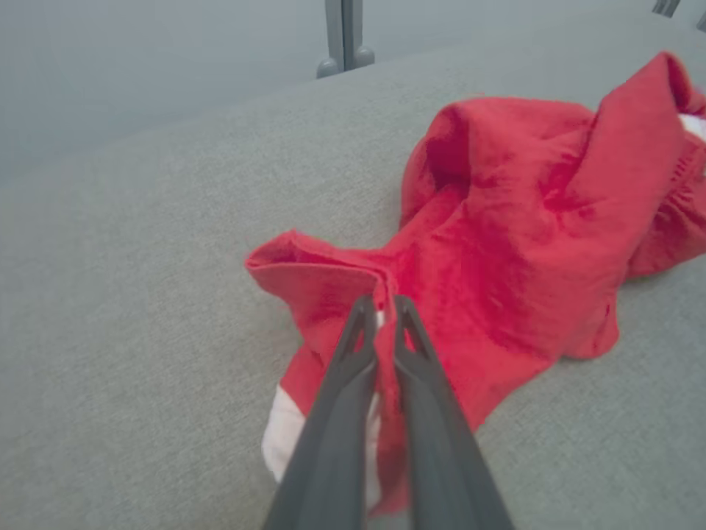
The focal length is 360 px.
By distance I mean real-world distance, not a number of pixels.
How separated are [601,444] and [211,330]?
0.640ft

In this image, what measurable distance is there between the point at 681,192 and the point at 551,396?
11.3cm

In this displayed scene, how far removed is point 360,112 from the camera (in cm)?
30.3

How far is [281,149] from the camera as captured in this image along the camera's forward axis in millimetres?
274

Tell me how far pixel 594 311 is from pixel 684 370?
8.9 cm

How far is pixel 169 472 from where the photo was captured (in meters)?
0.150

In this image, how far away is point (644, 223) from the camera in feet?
0.441

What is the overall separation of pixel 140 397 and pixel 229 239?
0.094 meters

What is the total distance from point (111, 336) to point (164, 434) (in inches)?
2.42

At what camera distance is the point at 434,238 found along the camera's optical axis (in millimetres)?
163

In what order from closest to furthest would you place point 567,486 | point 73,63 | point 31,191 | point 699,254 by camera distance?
point 567,486, point 699,254, point 31,191, point 73,63

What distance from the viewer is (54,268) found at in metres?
0.218

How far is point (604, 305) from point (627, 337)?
4.6 centimetres

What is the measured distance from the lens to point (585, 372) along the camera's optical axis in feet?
0.548

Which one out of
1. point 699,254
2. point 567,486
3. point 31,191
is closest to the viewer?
point 567,486

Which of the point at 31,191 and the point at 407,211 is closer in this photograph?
the point at 407,211

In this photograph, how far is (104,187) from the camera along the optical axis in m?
0.260

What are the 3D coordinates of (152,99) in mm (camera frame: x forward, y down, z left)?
(538, -232, 280)

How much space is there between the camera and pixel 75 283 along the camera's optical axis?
209mm

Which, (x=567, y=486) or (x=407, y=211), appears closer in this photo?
(x=567, y=486)

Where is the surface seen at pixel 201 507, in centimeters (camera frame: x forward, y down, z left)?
(14.3, 9.7, 6.1)

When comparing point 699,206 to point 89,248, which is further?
point 89,248

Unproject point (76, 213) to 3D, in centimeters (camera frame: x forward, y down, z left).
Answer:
(24.6, -3.3, 17.6)
